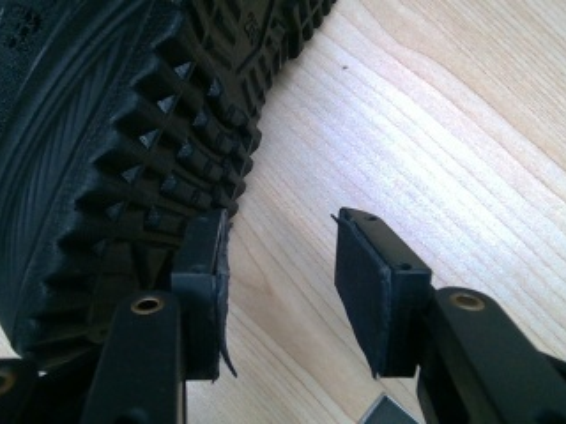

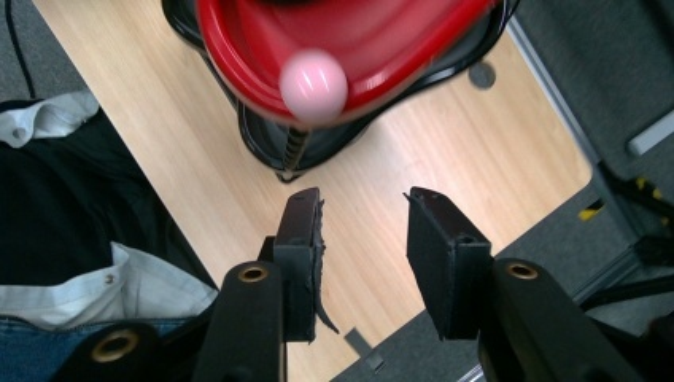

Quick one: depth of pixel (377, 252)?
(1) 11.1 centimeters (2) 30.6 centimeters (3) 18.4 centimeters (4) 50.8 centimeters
4
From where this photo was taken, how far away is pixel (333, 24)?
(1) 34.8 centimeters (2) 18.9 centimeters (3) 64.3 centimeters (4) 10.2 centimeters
2
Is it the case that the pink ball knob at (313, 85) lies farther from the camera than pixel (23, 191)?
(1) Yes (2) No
2
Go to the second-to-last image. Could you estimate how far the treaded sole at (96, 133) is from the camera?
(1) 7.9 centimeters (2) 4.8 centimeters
1
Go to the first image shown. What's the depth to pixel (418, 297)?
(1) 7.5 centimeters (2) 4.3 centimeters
1
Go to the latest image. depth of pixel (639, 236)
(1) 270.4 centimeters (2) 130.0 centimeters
2
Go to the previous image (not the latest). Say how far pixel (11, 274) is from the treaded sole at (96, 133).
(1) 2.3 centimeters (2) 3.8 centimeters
2
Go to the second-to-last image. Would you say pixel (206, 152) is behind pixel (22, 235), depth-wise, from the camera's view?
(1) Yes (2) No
1
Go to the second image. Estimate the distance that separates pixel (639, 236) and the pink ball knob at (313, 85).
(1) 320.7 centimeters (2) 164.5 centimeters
2
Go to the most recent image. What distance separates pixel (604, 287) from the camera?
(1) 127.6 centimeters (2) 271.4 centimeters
1
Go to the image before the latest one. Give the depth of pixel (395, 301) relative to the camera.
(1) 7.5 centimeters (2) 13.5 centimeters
1
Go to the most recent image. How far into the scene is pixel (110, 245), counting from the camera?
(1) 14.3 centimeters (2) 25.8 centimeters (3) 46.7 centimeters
3
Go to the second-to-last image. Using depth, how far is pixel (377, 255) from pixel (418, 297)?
1.1 centimeters
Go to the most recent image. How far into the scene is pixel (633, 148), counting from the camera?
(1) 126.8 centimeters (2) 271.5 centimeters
1
